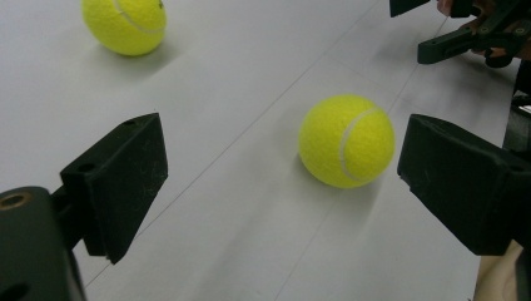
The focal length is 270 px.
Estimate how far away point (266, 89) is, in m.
0.260
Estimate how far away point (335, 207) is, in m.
0.205
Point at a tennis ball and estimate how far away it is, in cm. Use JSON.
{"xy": [346, 134], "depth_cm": 16.8}
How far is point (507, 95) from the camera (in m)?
0.314
